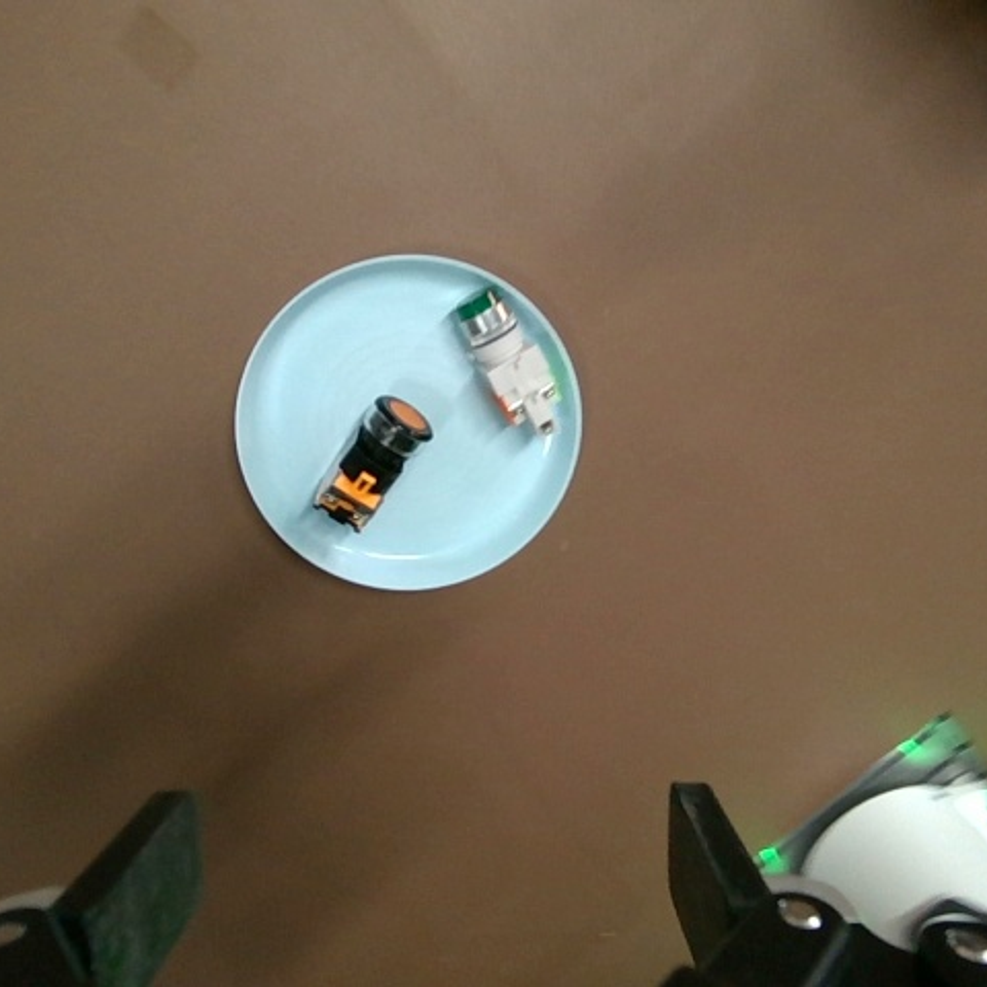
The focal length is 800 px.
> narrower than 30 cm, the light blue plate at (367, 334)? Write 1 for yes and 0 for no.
1
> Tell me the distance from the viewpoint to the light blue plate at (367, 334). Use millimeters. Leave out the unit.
420
